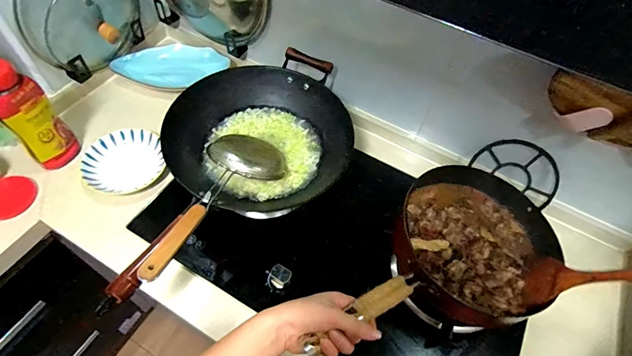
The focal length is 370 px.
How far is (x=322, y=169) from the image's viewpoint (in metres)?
0.742

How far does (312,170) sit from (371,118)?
242 mm

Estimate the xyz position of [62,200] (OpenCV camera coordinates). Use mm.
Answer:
(-524, 46, 759)

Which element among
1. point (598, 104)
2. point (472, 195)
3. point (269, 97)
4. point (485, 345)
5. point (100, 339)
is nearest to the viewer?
point (598, 104)

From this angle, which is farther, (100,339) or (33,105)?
(100,339)

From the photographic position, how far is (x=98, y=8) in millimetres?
827

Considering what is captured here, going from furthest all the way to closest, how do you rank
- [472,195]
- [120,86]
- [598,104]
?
[120,86]
[472,195]
[598,104]

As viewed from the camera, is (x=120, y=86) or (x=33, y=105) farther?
(x=120, y=86)

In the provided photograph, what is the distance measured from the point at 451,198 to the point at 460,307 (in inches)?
7.94

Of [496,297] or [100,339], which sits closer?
[496,297]

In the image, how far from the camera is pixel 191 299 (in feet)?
2.183

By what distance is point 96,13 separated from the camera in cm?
83.6

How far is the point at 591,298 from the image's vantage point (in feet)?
2.093

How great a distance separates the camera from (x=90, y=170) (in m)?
0.798

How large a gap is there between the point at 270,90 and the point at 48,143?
476 mm

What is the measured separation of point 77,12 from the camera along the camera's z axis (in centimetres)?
81.2

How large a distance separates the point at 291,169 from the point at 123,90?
52.8 centimetres

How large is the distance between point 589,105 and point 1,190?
44.07 inches

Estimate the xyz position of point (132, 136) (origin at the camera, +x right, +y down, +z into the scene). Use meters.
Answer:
(-0.420, -0.094, 0.841)

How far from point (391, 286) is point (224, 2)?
766 millimetres

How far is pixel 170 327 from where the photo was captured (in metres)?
1.418

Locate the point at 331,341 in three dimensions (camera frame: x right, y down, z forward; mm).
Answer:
(20, 201, 451)

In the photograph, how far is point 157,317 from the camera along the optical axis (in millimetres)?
1405
